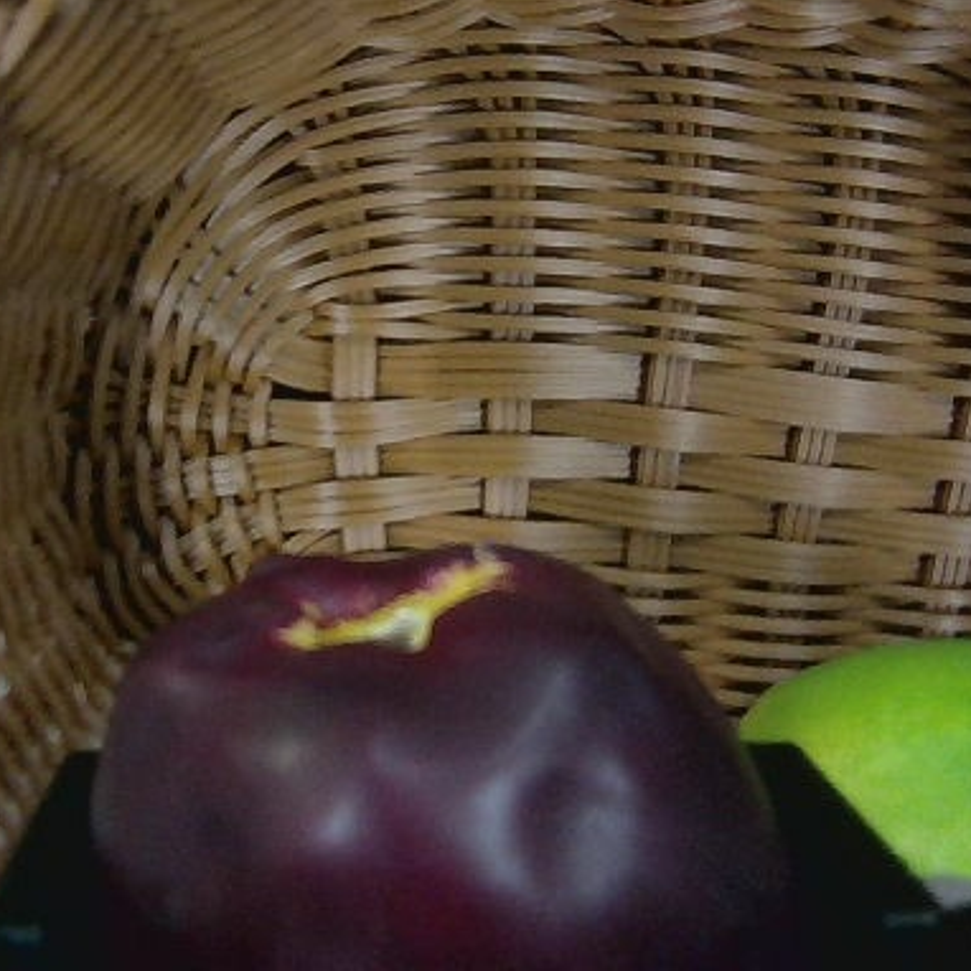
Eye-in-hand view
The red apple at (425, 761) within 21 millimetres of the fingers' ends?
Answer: No
